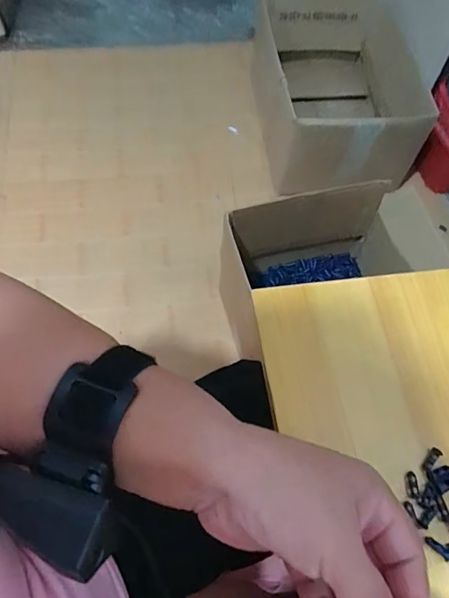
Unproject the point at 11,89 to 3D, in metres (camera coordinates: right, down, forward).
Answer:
(-0.534, -0.526, 1.182)

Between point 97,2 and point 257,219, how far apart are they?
971 mm

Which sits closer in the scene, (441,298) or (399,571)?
(399,571)

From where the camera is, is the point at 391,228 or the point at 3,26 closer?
the point at 391,228

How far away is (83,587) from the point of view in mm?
257

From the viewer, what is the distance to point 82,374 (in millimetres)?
228

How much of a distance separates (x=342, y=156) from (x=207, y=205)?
0.335 metres

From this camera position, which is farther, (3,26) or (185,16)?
(185,16)

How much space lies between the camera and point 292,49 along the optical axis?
1.103 meters

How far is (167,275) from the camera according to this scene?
41.03 inches

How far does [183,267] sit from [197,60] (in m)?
0.640

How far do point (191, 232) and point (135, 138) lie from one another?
15.67 inches

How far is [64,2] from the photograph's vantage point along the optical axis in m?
1.339

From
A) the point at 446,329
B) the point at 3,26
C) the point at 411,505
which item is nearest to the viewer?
the point at 411,505

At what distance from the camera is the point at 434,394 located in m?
0.330

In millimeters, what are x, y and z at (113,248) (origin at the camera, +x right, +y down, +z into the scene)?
(-250, -113, 1051)

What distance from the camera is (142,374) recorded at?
0.767 feet

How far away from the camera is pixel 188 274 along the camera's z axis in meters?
1.037

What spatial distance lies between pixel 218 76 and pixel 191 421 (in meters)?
1.251

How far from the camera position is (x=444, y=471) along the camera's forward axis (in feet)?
0.989

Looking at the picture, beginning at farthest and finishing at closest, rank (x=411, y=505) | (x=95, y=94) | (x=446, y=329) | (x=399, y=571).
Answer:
(x=95, y=94)
(x=446, y=329)
(x=411, y=505)
(x=399, y=571)

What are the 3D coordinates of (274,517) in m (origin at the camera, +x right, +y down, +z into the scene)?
(0.022, 0.098, 0.206)

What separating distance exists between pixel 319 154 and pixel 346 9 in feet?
1.311
